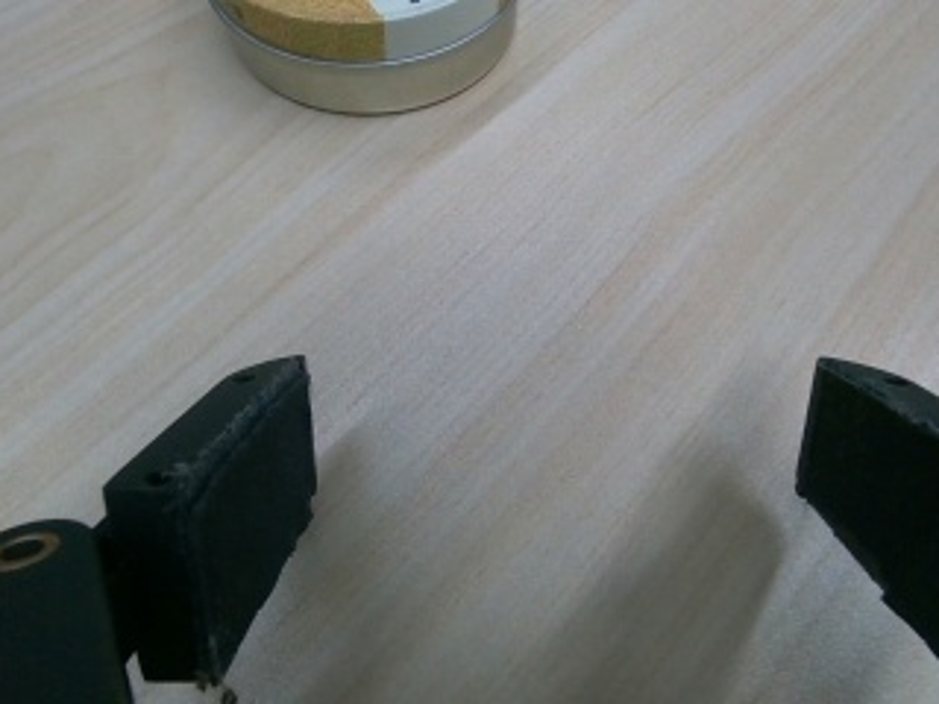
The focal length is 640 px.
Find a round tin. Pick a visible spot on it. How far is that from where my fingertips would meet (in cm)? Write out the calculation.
Where the fingertips would meet: at (559, 388), depth ≈ 11.2 cm
Round tin: at (365, 57), depth ≈ 12.6 cm
Forward = object depth − fingertip depth = 12.6 − 11.2 = 1.4 cm
Right of the fingertips ≈ -3.7 cm
Down from the fingertips ≈ -6.5 cm
Straight-line distance = √(forward² + right² + down²) = √(1.4² + (-3.7)² + (-6.5)²) = 7.6 cm
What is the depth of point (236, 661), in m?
0.096
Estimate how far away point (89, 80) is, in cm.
14.3
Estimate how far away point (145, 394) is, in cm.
11.3
